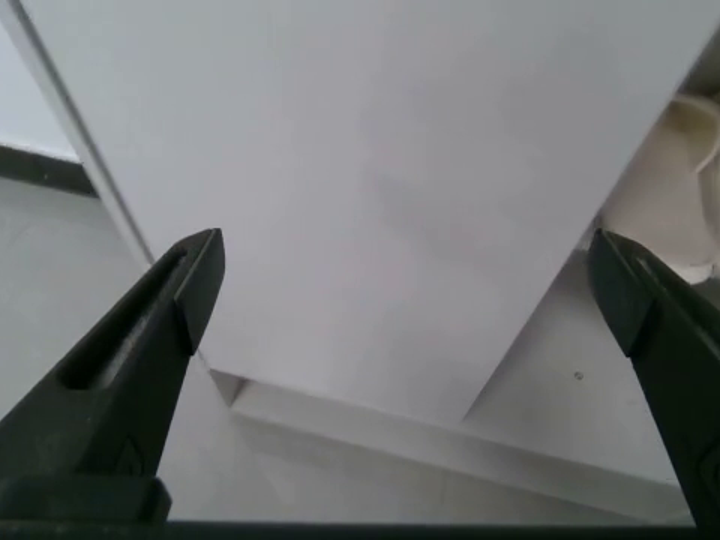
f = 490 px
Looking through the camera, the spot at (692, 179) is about 0.293 m away.
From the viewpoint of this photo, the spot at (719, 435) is 0.079 m away.
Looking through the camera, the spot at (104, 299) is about 0.634 m away.
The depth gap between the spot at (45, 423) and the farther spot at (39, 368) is 0.512 m.
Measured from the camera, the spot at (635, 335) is 0.103 m away.
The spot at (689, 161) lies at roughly 0.297 m from the camera.
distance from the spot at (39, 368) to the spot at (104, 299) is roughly 0.105 m
